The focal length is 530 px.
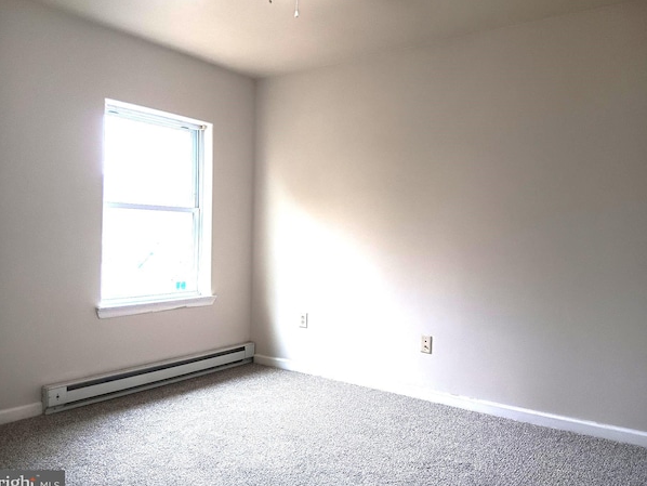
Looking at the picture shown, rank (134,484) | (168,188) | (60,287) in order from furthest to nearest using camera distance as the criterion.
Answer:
1. (168,188)
2. (60,287)
3. (134,484)

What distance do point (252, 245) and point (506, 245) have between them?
2.11 m

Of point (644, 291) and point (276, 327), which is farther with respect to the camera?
point (276, 327)

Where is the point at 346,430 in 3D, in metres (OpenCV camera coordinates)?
(0.13, 1.02, 2.89)

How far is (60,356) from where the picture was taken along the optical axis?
3137 mm

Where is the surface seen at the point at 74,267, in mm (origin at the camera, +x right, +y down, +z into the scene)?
(-1501, 150, 3187)

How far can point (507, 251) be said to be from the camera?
3172mm

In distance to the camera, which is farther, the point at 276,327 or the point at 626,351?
the point at 276,327

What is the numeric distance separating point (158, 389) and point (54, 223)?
50.8 inches

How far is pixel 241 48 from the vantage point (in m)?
3.62

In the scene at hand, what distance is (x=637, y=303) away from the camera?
278 centimetres

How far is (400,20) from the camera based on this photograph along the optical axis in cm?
310

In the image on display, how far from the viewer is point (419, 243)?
352cm

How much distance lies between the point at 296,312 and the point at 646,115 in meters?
2.66

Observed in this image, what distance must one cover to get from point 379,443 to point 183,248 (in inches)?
84.0

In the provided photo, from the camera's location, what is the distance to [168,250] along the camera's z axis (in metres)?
3.92

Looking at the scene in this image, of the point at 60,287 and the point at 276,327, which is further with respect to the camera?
the point at 276,327

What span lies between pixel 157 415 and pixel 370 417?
1241 mm

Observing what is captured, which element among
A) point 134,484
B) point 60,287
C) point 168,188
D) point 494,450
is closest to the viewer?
point 134,484

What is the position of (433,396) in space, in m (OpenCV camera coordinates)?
(0.72, 1.01, 3.46)

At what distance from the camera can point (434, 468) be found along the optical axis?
2.44 metres

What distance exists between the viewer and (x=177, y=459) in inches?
97.5

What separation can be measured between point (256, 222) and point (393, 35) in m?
1.85
